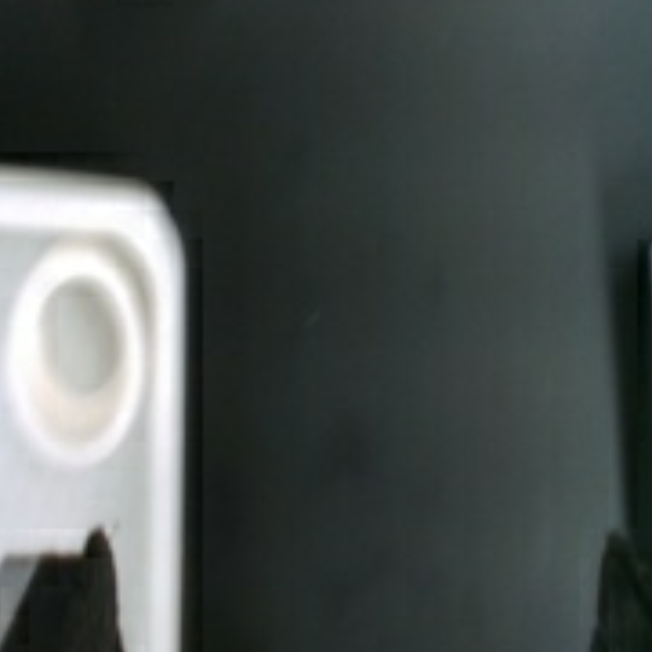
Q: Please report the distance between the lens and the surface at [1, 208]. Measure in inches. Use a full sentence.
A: The camera sees the surface at [1, 208] at a depth of 6.0 in.
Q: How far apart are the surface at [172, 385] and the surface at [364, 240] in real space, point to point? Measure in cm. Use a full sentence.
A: The actual distance between the surface at [172, 385] and the surface at [364, 240] is close to 6.6 cm.
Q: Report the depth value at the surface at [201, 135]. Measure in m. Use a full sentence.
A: From where the picture was taken, the surface at [201, 135] is about 0.176 m away.
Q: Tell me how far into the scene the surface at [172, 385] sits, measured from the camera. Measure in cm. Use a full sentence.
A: Along the camera's viewing axis, the surface at [172, 385] is 17.0 cm out.
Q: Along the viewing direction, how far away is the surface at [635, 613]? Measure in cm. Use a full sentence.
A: Looking through the camera, the surface at [635, 613] is about 7.8 cm away.
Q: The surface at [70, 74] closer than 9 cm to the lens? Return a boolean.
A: False
